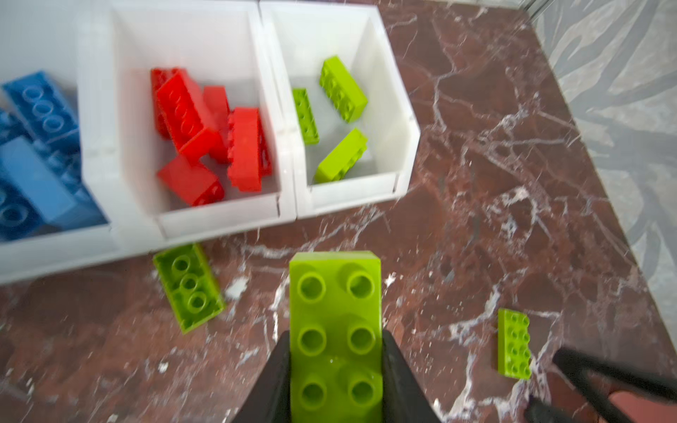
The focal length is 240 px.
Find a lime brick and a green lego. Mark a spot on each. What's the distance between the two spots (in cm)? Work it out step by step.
Lime brick: at (344, 93), depth: about 26.9 cm
Green lego: at (335, 287), depth: about 8.1 cm
Gap in the image plane: about 14.9 cm
Depth gap = 26.9 - 8.1 = 18.8 cm
Straight-line distance = sqrt(gap in the image plane^2 + depth gap^2) = sqrt(14.9^2 + 18.8^2) = 24.0 cm
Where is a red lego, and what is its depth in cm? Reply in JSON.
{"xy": [184, 175], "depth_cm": 20.3}
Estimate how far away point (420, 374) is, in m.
0.24
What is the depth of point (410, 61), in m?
0.35
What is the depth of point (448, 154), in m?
0.32
